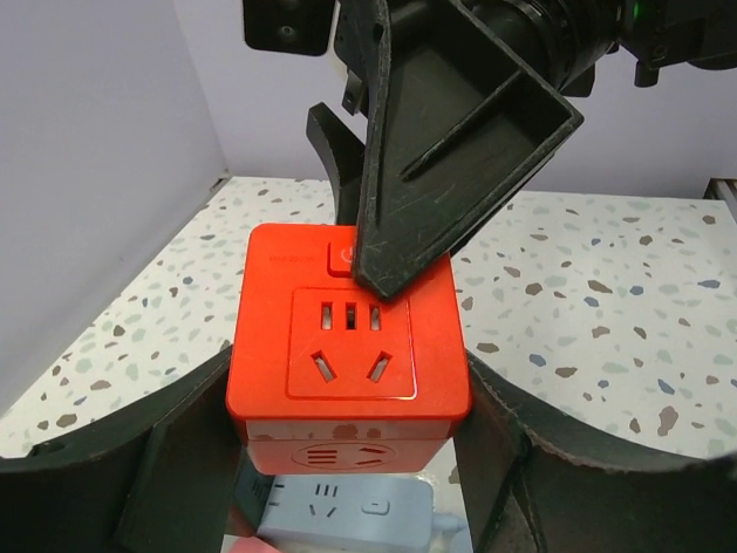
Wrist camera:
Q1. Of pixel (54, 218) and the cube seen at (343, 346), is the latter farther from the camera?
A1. No.

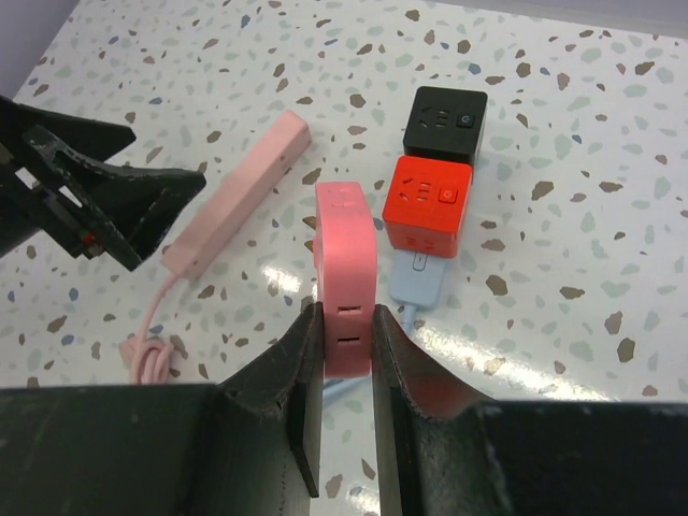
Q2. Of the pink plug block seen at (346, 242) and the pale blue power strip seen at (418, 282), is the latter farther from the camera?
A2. Yes.

